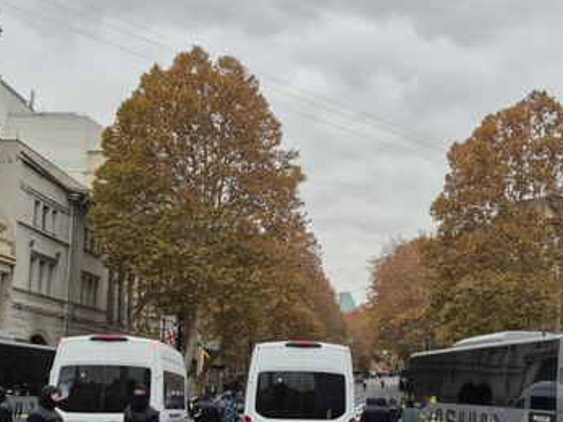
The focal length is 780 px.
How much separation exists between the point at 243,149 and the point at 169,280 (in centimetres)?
703

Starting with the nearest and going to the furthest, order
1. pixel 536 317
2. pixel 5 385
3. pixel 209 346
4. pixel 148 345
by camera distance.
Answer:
pixel 148 345
pixel 5 385
pixel 536 317
pixel 209 346

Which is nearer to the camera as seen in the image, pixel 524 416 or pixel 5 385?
pixel 524 416

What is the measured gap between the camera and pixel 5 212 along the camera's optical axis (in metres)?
41.4

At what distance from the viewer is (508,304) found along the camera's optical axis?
107 ft

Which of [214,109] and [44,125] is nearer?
[214,109]

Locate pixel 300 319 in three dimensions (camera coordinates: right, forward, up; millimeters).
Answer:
(1100, 45243, -6291)

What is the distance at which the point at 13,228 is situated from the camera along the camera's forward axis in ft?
135

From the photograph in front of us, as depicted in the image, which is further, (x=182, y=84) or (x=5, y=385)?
(x=182, y=84)

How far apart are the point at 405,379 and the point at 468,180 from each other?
16.5 metres

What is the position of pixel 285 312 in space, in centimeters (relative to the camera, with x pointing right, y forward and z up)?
(26, 4433, -579)

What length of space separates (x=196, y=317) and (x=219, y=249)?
14.2 ft

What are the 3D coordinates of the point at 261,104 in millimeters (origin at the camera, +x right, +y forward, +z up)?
(-911, 38616, 5115)

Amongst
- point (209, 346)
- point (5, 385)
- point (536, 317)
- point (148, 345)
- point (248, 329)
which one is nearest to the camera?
point (148, 345)

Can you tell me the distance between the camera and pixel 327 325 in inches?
2967

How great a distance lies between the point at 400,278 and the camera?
2380 inches

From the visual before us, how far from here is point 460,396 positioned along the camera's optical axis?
54.5 feet

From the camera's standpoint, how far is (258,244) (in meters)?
36.0

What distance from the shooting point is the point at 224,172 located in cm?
3708

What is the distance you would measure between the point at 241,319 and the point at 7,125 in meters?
31.3

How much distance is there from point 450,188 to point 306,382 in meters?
23.8

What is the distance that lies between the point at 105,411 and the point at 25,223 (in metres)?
29.9

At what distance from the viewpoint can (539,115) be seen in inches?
1393
